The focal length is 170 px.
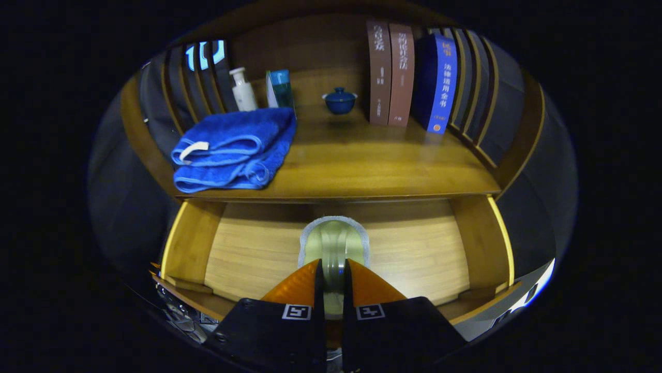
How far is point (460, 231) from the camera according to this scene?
24.3cm

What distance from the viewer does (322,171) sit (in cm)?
21.3

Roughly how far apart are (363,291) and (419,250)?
0.650 feet

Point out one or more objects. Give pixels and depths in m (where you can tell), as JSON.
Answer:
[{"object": "countertop", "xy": [372, 166], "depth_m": 0.215}, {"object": "folded blue towel", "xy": [235, 147], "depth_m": 0.182}, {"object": "lidded blue cup", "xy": [339, 100], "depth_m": 0.289}, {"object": "wooden drawer", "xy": [189, 243]}, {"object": "blue box", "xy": [281, 88], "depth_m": 0.254}, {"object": "white bottle", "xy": [243, 89], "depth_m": 0.245}]

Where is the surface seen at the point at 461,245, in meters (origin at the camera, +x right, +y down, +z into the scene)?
(0.226, 0.106, 0.228)

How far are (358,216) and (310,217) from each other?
83mm

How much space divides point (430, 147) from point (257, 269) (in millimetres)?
364

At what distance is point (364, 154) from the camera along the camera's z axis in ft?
0.764

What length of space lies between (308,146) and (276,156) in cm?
6.2

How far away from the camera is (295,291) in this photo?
0.274 feet

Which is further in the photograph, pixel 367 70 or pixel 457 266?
pixel 367 70

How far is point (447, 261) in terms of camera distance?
21.5 centimetres

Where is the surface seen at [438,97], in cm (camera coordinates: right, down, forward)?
(17.9, -19.0, 20.6)

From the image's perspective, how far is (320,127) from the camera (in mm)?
299

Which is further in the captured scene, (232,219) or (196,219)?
(232,219)

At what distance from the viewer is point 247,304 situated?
56mm

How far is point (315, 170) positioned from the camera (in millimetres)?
216

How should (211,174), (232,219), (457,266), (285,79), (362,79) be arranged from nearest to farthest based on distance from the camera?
(211,174) < (457,266) < (285,79) < (232,219) < (362,79)
